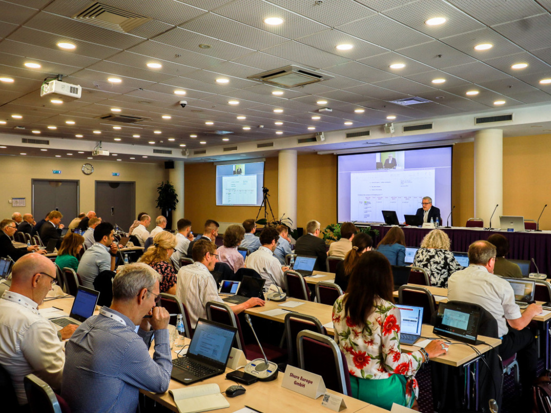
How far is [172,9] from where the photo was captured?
4.23 metres

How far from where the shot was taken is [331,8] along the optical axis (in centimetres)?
417

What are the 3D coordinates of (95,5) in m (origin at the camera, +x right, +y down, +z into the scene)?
(-1.72, -1.93, 4.14)

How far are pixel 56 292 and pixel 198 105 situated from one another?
4.91 meters

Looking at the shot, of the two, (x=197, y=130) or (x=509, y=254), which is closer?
(x=509, y=254)

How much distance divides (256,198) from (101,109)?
27.5 ft

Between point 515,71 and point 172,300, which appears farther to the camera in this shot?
point 515,71

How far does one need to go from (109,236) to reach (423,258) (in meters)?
3.87

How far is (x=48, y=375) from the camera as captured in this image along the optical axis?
233 cm

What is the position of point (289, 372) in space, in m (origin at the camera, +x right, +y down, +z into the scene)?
(0.07, 0.88, 2.27)

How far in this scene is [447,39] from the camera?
4.98m

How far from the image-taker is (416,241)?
377 inches

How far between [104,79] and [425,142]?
827 centimetres

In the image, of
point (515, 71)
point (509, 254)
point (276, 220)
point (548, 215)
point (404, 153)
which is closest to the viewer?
point (515, 71)

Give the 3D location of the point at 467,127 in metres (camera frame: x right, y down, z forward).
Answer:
(4.27, -1.76, 9.53)

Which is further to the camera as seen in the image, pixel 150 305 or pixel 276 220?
pixel 276 220

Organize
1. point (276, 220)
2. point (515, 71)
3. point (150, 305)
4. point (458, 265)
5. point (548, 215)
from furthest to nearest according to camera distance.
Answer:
point (276, 220)
point (548, 215)
point (515, 71)
point (458, 265)
point (150, 305)

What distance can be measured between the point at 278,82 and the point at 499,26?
316 centimetres

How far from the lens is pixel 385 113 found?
30.4ft

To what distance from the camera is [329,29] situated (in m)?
4.70

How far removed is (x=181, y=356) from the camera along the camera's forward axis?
2678 millimetres

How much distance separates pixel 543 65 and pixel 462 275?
13.5 feet

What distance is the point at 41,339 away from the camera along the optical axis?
2.35 meters
